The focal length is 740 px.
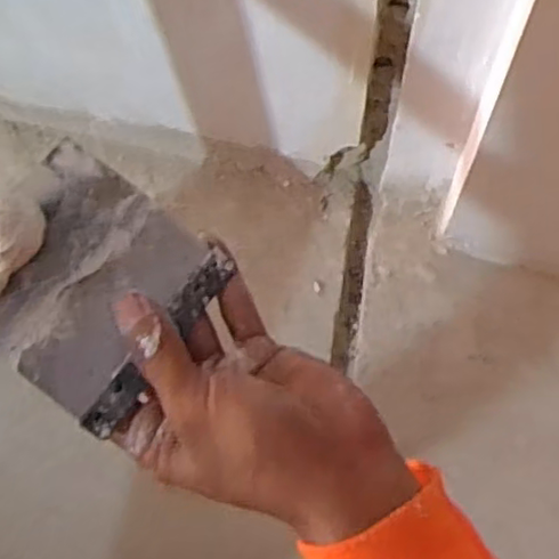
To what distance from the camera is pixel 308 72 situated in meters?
0.730

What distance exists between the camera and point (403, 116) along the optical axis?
2.416 ft

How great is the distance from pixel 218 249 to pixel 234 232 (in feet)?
1.599

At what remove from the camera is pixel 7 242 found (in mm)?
322

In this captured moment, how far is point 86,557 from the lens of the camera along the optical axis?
2.389ft

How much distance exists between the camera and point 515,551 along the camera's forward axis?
2.423 ft

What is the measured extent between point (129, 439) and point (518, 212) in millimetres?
534

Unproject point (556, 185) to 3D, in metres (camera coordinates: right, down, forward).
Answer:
(0.267, -0.091, 0.698)

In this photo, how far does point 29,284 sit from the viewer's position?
32.7 cm

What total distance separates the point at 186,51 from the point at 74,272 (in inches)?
18.98

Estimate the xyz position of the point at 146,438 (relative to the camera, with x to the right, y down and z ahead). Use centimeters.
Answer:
(-5.8, 6.9, 33.4)

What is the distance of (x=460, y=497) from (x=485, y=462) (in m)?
0.044

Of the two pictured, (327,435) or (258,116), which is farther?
(258,116)

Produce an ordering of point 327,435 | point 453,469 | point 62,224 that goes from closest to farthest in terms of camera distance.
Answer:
point 327,435, point 62,224, point 453,469

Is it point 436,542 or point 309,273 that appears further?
point 309,273

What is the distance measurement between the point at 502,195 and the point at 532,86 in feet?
0.519

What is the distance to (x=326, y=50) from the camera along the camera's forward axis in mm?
687

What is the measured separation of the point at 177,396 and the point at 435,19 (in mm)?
440

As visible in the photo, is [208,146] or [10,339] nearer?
[10,339]

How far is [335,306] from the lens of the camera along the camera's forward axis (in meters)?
0.818

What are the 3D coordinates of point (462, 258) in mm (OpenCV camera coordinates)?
(207, -24, 827)

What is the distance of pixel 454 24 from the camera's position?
0.608 m

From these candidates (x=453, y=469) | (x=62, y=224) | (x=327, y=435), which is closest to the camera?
(x=327, y=435)
